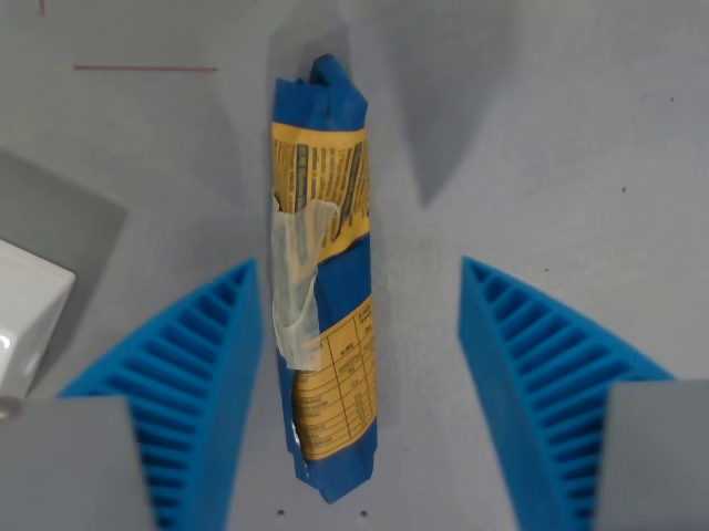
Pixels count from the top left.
**Is it point (569, 276) or point (273, 22) that's closer to the camera? Answer in JSON.**
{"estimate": "point (273, 22)"}

**So how far away from us is point (347, 40) in this picture? Measure in m. Answer in JSON.**
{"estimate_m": 0.211}

**How far from the camera would you say point (230, 155) is? Measure in m. Answer in JSON.**
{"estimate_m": 0.226}

